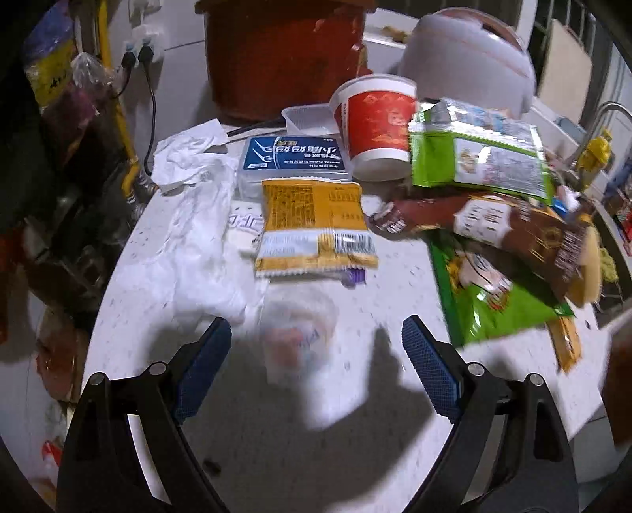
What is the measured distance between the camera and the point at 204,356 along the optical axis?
0.266 ft

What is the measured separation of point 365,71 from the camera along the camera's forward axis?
23.2 cm

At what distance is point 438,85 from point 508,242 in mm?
238

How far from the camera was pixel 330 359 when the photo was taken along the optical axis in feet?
0.404

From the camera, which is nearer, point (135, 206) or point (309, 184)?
point (309, 184)

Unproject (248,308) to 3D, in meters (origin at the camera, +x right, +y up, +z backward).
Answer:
(-0.040, -0.030, -0.136)

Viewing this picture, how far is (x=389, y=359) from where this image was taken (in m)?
0.125

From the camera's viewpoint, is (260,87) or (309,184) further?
(260,87)

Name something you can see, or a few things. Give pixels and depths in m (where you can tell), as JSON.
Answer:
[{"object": "blue floss box", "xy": [294, 156], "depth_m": 0.174}, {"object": "red paper cup", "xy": [373, 122], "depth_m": 0.157}, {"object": "small clear plastic tray", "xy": [306, 118]}, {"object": "crumpled clear plastic bag", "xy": [300, 336]}, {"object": "cluttered white desk", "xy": [395, 284], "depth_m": 0.155}]

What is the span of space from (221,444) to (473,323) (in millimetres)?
159

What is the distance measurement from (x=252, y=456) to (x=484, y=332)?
0.152 m

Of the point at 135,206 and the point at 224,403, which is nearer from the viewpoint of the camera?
the point at 224,403

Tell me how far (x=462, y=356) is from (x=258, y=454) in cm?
13.3

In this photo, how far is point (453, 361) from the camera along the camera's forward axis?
74 millimetres

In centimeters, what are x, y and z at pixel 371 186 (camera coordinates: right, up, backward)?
(4.8, 6.3, -20.8)

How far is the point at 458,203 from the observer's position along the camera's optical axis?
15.2cm

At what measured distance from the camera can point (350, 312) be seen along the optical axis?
0.462 ft

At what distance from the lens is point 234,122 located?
0.867ft
